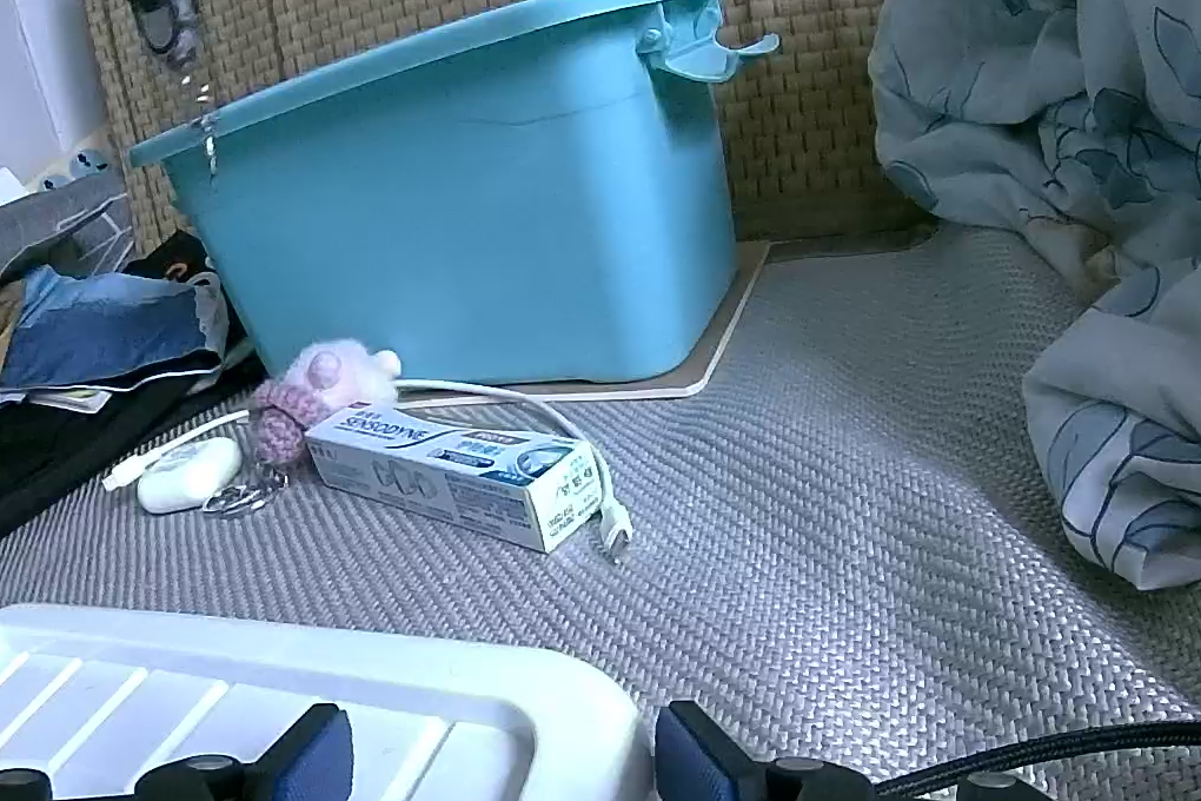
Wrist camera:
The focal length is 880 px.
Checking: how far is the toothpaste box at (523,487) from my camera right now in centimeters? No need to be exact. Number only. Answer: 25
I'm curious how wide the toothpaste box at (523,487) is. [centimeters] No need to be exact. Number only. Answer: 3
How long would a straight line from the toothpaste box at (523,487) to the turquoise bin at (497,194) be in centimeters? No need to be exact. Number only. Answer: 13
